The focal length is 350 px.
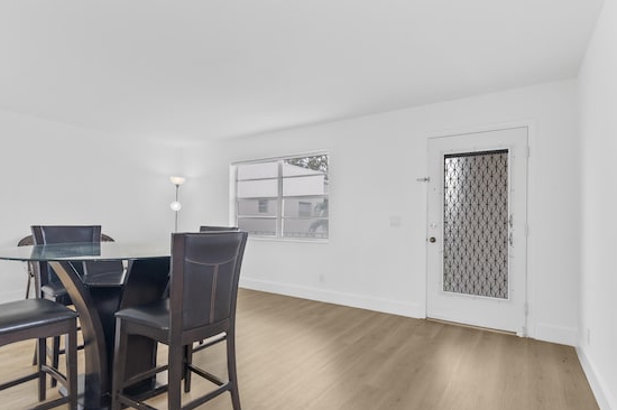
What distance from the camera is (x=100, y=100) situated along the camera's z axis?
3.81 meters

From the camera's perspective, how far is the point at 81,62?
283 centimetres

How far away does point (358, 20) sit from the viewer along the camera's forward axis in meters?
2.30

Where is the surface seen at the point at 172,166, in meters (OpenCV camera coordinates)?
(-2.56, -0.72, 6.35)

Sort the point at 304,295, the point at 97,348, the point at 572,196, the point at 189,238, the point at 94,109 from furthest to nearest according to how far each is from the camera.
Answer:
the point at 304,295 > the point at 94,109 > the point at 572,196 > the point at 97,348 > the point at 189,238

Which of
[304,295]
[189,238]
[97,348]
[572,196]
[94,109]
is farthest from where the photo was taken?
[304,295]

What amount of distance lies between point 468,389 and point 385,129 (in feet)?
9.62

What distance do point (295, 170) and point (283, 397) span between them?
3.53 meters

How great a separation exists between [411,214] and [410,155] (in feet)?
2.33

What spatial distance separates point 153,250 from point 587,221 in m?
3.20

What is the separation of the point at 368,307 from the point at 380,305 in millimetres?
174

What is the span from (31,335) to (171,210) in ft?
16.0

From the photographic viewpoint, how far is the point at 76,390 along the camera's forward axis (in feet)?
5.99

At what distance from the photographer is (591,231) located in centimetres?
264

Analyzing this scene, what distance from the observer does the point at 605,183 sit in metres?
2.21

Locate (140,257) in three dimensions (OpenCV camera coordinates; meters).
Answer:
(-0.88, 0.27, 1.79)

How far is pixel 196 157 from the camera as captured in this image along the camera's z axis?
6.32m

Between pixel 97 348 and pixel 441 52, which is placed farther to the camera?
pixel 441 52

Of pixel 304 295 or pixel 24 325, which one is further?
pixel 304 295

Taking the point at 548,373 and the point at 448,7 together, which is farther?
the point at 548,373

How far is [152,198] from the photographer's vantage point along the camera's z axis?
6.00m

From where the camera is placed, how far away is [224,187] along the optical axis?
234 inches

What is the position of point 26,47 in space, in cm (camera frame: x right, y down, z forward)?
(-218, -122, 255)
